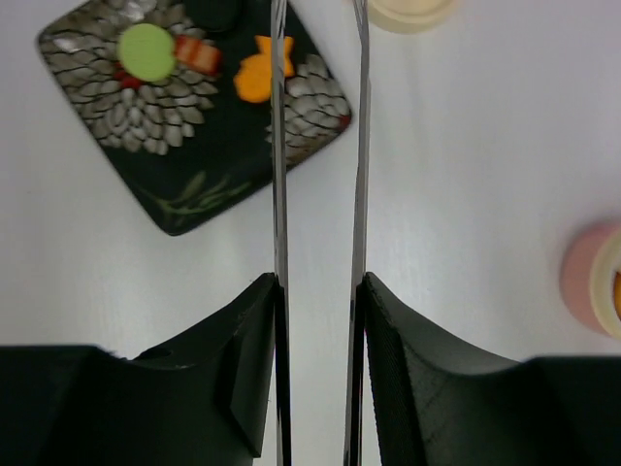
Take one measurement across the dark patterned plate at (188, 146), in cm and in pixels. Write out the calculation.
Real span ≈ 14.9 cm
Edge pixels: (80, 118), (270, 115)
Apparent span = √((270 - 80)² + (118 - 115)²) = 190 px
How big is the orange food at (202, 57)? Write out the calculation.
Real span ≈ 3.8 cm
Edge pixels: (176, 44), (218, 65)
Apparent span = √((218 - 176)² + (65 - 44)²) = 47 px
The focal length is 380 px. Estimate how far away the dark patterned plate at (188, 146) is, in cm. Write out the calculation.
Distance = focal length · real span / apparent span = 380 · 14.9 / 190 = 29.8 cm
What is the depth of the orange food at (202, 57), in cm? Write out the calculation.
Distance = focal length · real span / apparent span = 380 · 3.8 / 47 = 30.7 cm
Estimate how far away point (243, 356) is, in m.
0.089
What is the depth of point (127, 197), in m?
0.325
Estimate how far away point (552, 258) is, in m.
0.378
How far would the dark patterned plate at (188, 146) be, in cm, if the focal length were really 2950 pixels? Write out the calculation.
Distance = focal length · real span / apparent span = 2950 · 14.9 / 190 = 231.3 cm
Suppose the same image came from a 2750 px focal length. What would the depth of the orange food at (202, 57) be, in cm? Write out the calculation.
Distance = focal length · real span / apparent span = 2750 · 3.8 / 47 = 222.3 cm
